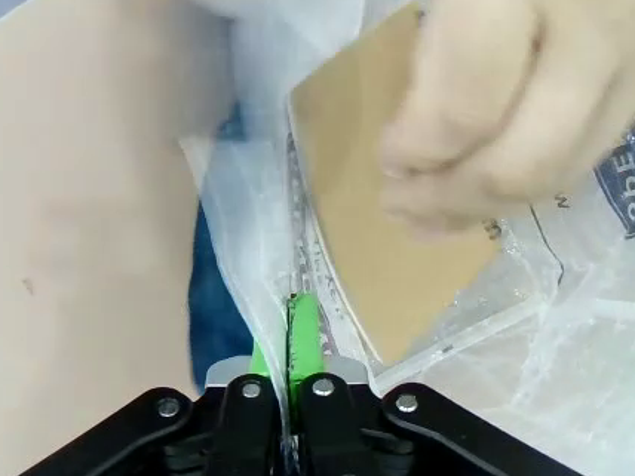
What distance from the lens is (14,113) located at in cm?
34.7

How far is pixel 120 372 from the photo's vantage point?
0.368 meters

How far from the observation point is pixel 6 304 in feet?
1.149

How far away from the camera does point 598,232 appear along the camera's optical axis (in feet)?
1.055

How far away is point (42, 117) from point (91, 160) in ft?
0.168

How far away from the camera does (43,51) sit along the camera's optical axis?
1.145 ft

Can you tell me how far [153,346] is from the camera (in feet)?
1.221

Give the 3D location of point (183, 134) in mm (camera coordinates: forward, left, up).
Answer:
(371, 96, 74)

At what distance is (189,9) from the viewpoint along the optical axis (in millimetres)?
369

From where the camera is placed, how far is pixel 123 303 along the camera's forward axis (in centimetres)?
36.7

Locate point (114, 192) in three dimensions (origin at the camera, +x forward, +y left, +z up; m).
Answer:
(0.364, 0.144, 0.031)

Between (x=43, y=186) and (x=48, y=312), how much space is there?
92 mm

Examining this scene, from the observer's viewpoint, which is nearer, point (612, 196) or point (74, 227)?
point (612, 196)

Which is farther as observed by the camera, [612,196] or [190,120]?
[190,120]

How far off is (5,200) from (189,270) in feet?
0.486

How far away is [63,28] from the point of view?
351 millimetres

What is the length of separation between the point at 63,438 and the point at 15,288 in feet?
0.392

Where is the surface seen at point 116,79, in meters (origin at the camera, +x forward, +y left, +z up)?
(0.361, 0.147, 0.114)

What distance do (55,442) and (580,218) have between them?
1.357 ft

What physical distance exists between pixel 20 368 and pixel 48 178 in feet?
0.473
